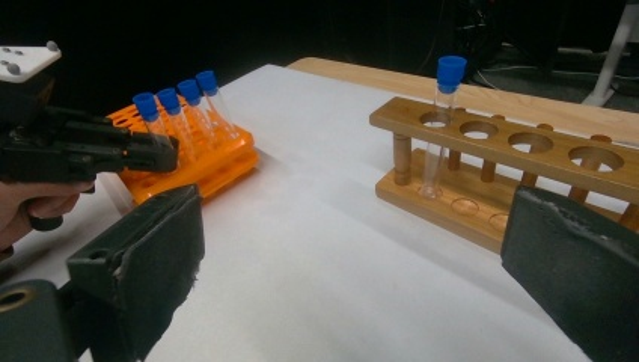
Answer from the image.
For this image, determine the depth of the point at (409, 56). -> 151.5 cm
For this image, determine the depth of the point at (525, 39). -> 160.2 cm
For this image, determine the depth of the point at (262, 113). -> 47.7 cm
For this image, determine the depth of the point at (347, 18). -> 151.3 cm
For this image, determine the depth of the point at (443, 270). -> 23.1 cm
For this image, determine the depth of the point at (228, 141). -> 33.6 cm
